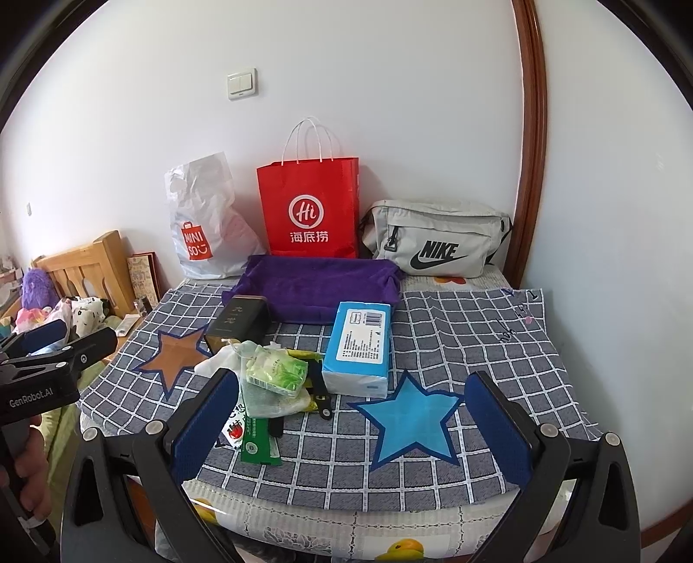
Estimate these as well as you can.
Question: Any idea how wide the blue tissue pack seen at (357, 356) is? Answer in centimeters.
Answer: 8.9

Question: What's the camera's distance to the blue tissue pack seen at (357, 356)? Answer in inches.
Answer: 14.4

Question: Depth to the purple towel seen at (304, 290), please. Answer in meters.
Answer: 0.599

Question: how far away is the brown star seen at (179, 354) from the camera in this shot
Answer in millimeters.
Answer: 429

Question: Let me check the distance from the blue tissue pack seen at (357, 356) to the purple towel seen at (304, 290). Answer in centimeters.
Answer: 27.9

